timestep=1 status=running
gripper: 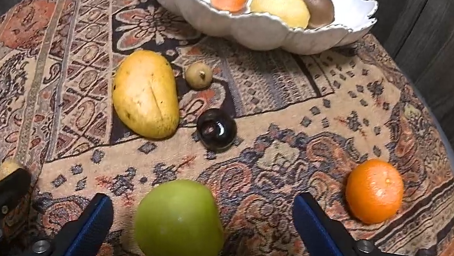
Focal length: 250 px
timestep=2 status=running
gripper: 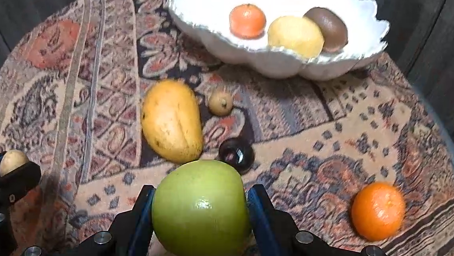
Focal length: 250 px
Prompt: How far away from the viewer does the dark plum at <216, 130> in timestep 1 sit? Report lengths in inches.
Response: 6.4

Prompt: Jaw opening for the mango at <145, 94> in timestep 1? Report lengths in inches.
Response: 1.9

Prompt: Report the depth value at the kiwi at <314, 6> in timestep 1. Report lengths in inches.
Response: 8.9

